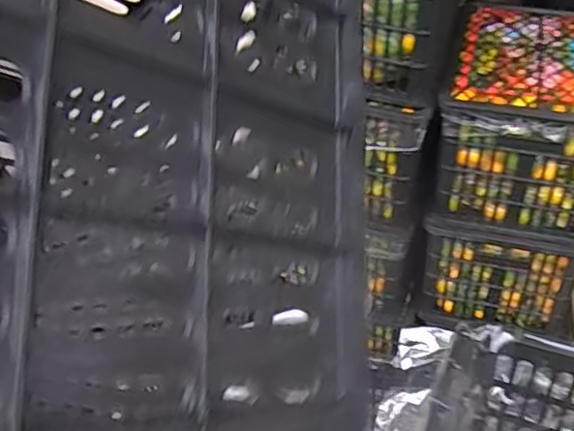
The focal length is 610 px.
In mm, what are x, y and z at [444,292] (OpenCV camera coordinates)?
(357, 172, 1333)

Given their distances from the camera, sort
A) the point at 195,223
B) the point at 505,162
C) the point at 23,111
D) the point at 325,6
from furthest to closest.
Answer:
1. the point at 505,162
2. the point at 325,6
3. the point at 195,223
4. the point at 23,111

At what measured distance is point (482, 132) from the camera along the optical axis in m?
1.080

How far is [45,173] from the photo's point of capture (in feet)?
0.689

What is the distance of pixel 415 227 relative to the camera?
124.6 centimetres

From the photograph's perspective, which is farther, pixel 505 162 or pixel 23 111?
pixel 505 162

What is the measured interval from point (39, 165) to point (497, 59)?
108.6 centimetres

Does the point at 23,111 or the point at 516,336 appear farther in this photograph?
the point at 516,336

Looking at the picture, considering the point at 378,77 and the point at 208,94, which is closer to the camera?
the point at 208,94

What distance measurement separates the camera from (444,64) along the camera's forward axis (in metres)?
1.222

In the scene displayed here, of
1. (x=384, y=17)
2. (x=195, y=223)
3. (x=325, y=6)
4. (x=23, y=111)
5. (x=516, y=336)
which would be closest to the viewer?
(x=23, y=111)

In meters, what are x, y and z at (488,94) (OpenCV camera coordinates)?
(0.363, -0.218, 1.060)

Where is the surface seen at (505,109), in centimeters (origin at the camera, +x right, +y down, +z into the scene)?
(38.8, -18.7, 103.9)

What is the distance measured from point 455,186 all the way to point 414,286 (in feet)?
1.006

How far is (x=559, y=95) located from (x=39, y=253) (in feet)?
3.374

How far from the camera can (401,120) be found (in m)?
1.082

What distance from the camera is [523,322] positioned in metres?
1.316

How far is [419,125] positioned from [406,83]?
0.078 m

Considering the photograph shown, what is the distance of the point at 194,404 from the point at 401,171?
3.243 feet

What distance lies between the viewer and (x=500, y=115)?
105.0 cm

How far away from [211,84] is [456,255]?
3.568 feet

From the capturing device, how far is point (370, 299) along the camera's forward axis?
139.3 cm

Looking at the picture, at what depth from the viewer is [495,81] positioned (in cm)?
107.8
